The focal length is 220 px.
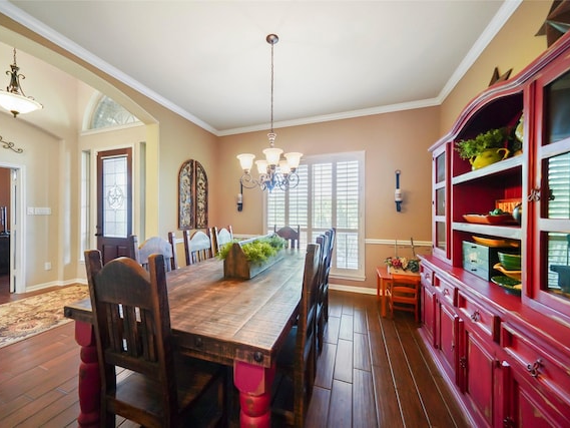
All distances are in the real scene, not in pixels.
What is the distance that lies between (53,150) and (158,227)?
264 cm

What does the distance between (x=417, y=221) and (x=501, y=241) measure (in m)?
1.90

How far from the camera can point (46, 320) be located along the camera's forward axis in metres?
2.51

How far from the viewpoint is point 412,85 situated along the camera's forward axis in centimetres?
296

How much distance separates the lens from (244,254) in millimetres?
1784

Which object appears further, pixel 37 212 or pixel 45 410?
pixel 37 212

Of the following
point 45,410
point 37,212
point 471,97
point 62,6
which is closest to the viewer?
point 45,410

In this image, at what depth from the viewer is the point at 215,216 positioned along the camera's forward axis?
176 inches

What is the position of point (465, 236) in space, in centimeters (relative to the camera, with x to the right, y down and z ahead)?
(152, 19, 198)

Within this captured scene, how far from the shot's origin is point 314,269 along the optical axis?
3.90 feet

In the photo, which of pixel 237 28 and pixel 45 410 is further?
pixel 237 28

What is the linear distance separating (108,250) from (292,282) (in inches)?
142

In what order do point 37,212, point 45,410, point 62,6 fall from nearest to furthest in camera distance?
point 45,410 → point 62,6 → point 37,212

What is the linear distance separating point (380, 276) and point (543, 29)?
2.44 metres

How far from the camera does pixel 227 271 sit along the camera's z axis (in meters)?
1.81

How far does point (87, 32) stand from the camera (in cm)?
196

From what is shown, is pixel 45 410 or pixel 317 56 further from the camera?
pixel 317 56

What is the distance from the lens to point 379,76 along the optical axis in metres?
2.75

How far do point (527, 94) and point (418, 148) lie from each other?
7.78ft

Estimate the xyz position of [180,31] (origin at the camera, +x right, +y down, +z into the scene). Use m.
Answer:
(-0.96, -1.66, 1.99)

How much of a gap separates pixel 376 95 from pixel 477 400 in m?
3.30

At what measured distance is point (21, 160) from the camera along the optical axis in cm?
333

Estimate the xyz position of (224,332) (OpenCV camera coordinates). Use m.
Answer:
(-0.27, 0.52, 0.97)
